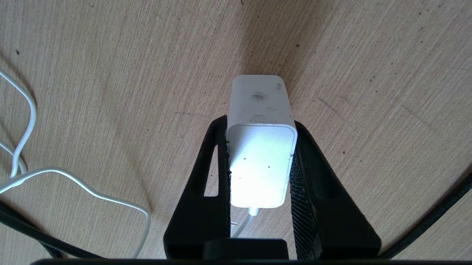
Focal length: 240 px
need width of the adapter 0.030 m
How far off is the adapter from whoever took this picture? 0.109 m
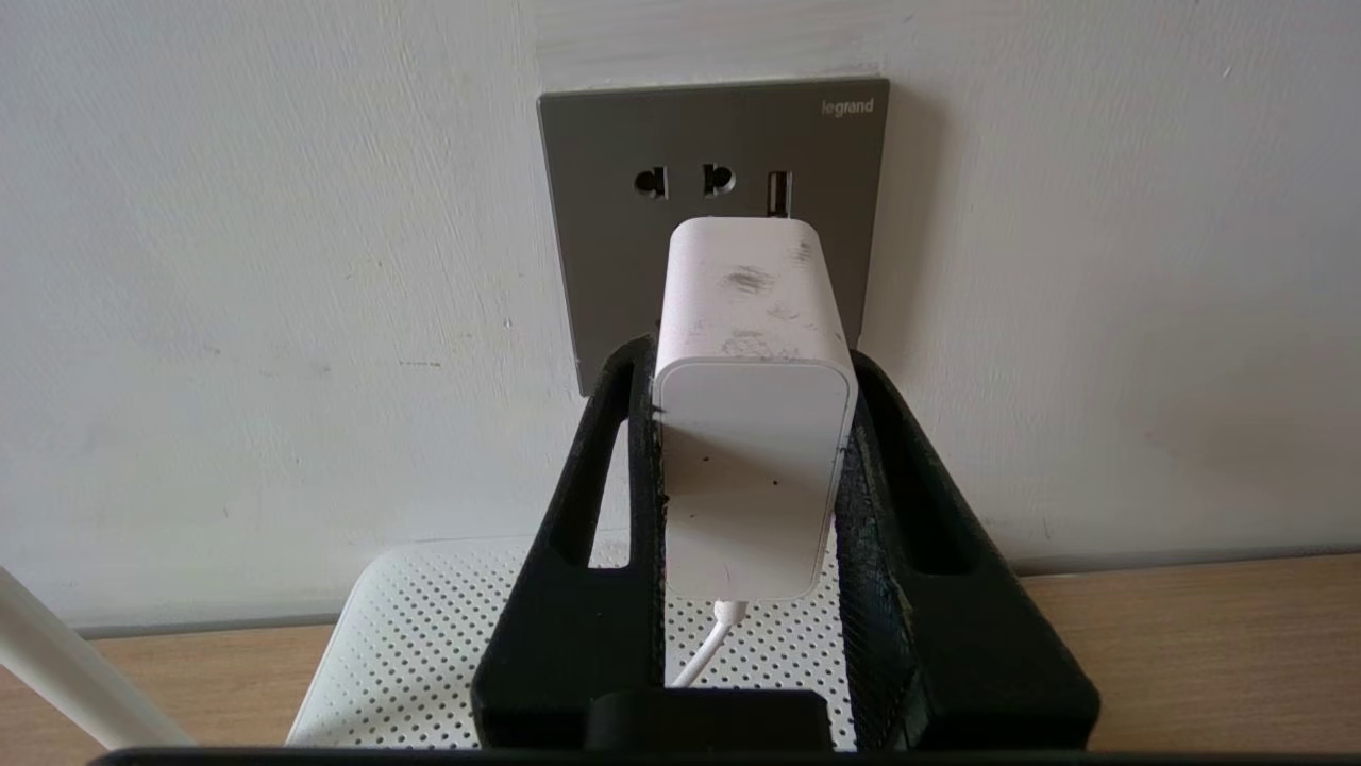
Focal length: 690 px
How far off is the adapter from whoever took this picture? 0.105 m
